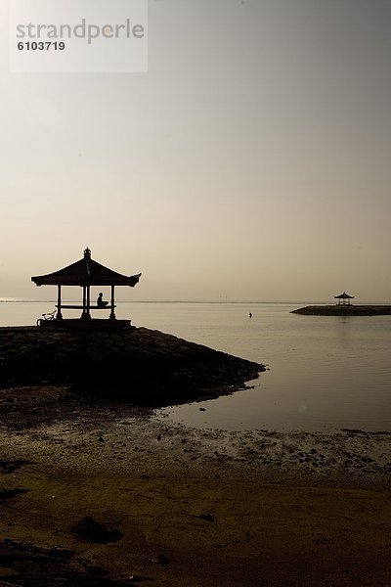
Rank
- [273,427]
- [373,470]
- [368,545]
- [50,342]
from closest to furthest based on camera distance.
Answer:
[368,545] < [373,470] < [273,427] < [50,342]

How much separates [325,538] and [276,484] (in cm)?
269

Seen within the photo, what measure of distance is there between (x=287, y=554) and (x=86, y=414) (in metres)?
10.7

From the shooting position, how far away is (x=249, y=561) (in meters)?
6.41

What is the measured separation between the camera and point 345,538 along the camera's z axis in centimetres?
712

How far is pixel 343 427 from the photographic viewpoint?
15688 mm

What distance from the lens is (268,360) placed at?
35.7 m

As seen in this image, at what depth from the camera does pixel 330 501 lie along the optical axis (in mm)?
8758

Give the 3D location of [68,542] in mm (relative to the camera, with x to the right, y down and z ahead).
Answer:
(-1722, 3383, 6594)

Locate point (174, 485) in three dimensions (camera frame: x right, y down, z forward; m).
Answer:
(-0.41, 3.75, 9.48)

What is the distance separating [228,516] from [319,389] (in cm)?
1629

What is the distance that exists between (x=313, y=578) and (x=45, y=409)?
12244 mm

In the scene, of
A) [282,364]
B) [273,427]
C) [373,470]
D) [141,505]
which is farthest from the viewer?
[282,364]

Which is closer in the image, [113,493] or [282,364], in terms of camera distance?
[113,493]

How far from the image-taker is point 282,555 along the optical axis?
260 inches

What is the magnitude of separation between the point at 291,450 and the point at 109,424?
5.69 meters

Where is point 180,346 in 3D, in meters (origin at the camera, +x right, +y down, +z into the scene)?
(-0.87, 3.05, 27.73)

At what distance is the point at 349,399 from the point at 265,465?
10597 mm

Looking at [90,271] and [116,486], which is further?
[90,271]

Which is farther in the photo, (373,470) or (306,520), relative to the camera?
(373,470)

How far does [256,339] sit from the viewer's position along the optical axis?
189ft

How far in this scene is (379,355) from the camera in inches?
1556

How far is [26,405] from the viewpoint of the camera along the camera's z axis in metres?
16.7
